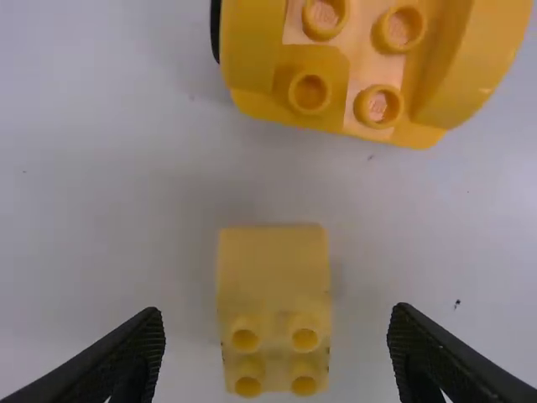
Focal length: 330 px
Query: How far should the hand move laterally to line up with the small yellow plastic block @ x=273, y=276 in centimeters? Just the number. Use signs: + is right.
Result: -0.1
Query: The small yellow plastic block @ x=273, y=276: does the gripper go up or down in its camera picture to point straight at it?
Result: up
